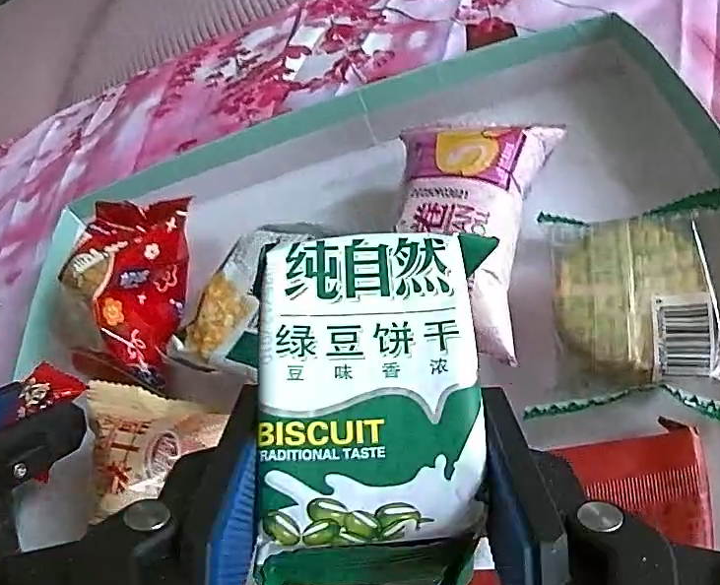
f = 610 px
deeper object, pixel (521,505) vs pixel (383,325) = pixel (383,325)
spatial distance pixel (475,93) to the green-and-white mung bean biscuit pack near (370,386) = 18.8 cm
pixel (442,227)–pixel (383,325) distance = 8.0 cm
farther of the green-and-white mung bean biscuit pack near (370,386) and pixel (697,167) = pixel (697,167)
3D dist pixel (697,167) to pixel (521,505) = 16.3 cm
